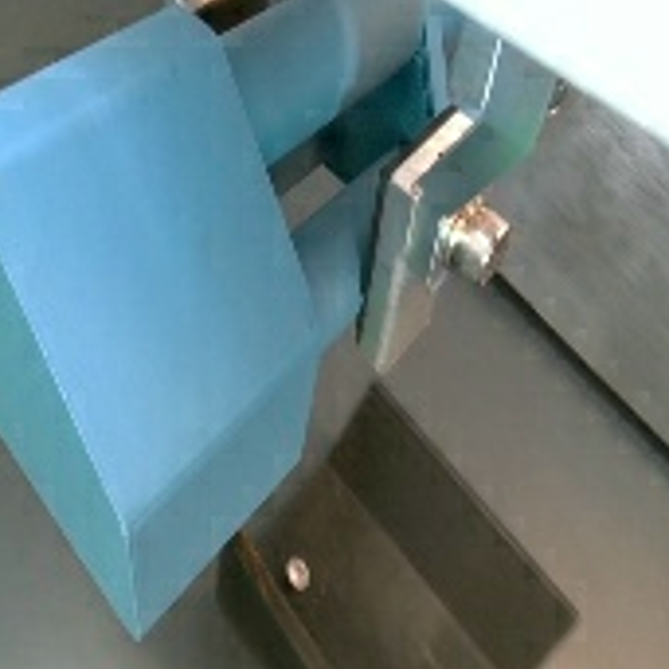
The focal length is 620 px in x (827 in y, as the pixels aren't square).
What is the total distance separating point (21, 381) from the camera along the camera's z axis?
98 mm

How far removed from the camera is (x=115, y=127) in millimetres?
96

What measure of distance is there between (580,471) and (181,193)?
30.7 centimetres

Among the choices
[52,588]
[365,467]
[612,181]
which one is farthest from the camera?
[612,181]

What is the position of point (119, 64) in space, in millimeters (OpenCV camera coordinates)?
(-36, -34, 101)

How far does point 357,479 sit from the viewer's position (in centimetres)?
30.9

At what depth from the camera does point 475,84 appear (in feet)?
0.414

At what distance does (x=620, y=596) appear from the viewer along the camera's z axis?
1.065 ft

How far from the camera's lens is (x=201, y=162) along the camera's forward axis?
0.105 metres

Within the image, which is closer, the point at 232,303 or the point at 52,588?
the point at 232,303

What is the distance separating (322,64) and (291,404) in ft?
0.183

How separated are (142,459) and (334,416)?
24.5cm

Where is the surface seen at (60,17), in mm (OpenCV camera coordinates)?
(-161, -141, 348)

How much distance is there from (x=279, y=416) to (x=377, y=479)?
7.67 inches

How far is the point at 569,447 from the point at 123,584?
30.7 centimetres

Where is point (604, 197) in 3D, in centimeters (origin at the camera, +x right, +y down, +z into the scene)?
(15.3, -5.9, 37.2)

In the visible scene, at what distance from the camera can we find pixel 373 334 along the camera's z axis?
13.9 cm

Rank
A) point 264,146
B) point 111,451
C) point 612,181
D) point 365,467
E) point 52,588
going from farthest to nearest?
point 612,181 → point 365,467 → point 52,588 → point 264,146 → point 111,451

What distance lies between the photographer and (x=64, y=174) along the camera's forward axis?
90mm

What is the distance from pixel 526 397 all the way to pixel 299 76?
274 mm

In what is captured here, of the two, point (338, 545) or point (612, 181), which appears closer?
point (338, 545)

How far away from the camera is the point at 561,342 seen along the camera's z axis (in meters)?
0.389
